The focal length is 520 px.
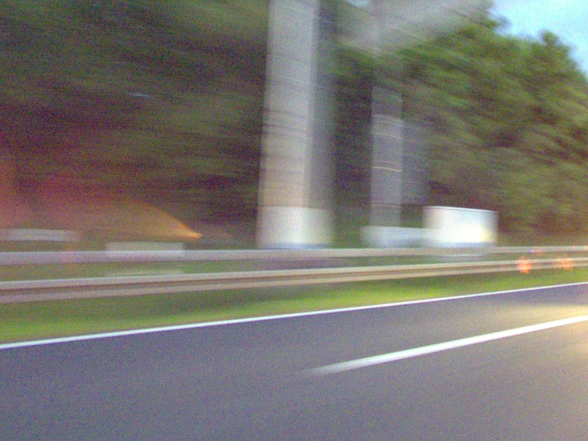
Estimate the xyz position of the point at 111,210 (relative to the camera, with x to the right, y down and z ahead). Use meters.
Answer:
(-4.92, -0.25, 14.86)

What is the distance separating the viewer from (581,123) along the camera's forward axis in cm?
2866

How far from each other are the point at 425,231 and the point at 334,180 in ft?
13.2

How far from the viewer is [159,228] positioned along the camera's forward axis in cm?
1468

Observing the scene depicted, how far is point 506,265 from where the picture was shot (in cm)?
1527

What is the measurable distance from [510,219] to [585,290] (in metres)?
10.8

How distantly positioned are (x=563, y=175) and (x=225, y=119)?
2010cm

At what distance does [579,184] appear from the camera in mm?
27367

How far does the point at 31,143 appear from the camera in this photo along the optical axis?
45.8 feet

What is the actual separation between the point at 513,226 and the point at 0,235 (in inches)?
785

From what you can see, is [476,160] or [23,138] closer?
[23,138]

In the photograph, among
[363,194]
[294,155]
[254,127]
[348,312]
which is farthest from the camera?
[363,194]

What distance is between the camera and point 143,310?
10412mm

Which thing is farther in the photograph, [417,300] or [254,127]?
[254,127]

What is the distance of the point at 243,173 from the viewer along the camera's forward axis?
17094 millimetres

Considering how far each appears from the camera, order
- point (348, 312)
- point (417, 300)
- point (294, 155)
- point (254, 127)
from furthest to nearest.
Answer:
point (254, 127) > point (294, 155) > point (417, 300) > point (348, 312)

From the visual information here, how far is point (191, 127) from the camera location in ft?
46.5

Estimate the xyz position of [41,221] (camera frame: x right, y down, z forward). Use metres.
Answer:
(-6.12, 0.02, 13.59)

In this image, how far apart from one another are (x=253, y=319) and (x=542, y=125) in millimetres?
26033

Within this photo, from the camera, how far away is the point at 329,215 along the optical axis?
1894cm

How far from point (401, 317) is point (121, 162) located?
961 centimetres

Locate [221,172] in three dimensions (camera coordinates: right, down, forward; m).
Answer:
(-1.94, -1.26, 14.71)

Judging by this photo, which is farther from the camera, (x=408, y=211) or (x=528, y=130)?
(x=528, y=130)
